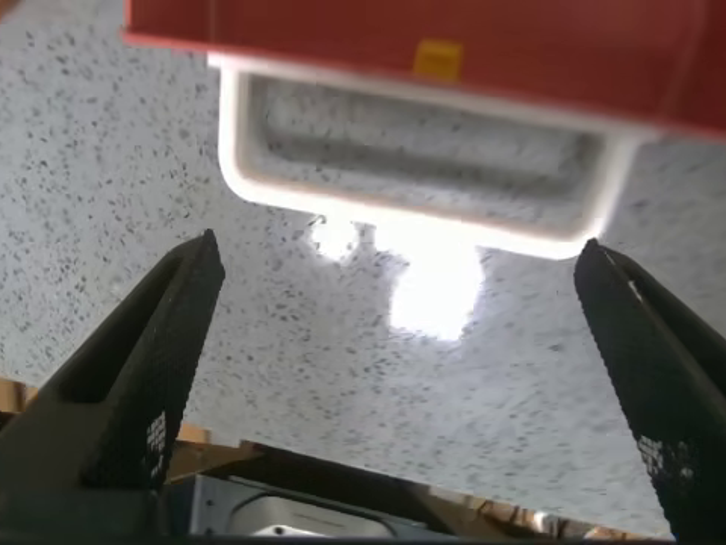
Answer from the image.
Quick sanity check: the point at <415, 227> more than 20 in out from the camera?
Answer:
No
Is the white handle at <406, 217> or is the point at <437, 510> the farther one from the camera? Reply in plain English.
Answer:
Comparing the white handle at <406, 217> with the point at <437, 510>, the object at greater depth is the point at <437, 510>.
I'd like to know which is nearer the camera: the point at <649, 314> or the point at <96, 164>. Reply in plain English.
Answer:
Checking the point at <649, 314> against the point at <96, 164>, the one with less depth is the point at <649, 314>.
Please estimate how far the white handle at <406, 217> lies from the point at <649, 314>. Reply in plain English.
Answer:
The segment joining the white handle at <406, 217> and the point at <649, 314> has a length of 4.2 in.
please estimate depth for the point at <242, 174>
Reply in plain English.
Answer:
The distance from the camera to the point at <242, 174> is 7.6 in.
